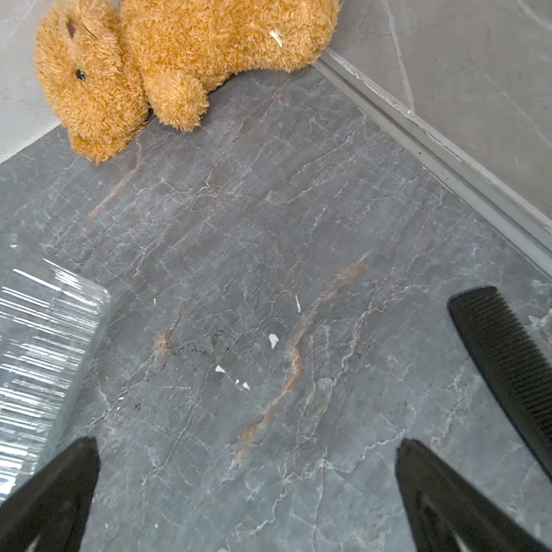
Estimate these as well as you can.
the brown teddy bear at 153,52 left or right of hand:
Left.
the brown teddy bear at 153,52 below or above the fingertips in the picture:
Above.
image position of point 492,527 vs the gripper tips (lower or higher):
Lower.
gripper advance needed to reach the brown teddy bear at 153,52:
30.4 cm.
